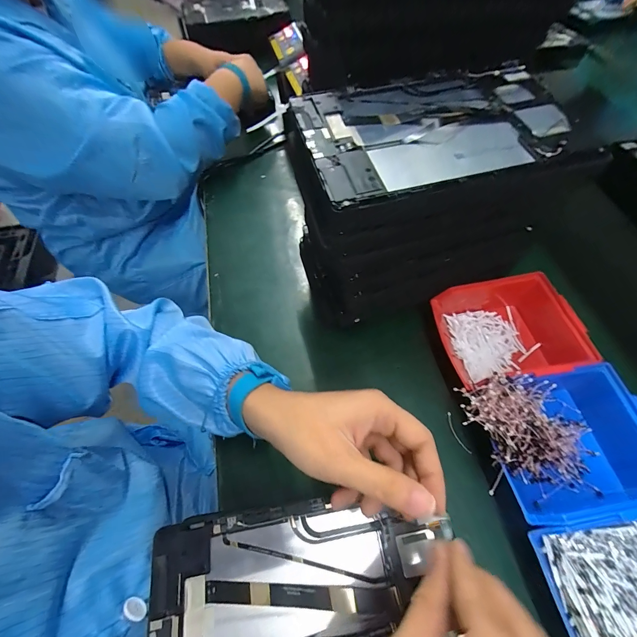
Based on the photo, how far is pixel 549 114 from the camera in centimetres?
27.9

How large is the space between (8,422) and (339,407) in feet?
0.72

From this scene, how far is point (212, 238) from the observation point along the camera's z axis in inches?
19.98

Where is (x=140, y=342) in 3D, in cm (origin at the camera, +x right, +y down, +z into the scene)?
(-17.3, 2.3, 30.6)

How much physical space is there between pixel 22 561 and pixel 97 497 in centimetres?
8.8

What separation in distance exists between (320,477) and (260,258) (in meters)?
0.35

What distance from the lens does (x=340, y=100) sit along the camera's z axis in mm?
292

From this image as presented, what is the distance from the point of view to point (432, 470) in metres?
0.21

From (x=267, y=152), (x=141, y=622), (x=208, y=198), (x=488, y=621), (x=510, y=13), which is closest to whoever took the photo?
(x=488, y=621)

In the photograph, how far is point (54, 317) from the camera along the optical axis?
27.2cm

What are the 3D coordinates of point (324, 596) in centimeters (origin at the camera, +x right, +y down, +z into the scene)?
(0.5, 21.2, 23.9)

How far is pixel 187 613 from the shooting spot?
0.24 meters

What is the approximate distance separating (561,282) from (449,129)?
23.05 inches

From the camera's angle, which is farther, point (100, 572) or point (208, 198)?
point (208, 198)

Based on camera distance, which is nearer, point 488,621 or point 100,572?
point 488,621

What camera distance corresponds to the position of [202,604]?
0.24 metres

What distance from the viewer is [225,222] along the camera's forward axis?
1.727ft

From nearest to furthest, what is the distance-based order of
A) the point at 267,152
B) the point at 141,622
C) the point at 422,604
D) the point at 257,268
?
the point at 422,604, the point at 141,622, the point at 257,268, the point at 267,152

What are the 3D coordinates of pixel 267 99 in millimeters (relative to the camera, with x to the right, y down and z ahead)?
(-99, -427, 613)

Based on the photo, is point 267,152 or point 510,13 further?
point 267,152

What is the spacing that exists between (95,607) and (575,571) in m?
0.40

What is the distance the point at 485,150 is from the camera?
0.26 metres

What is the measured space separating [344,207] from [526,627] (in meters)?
0.26
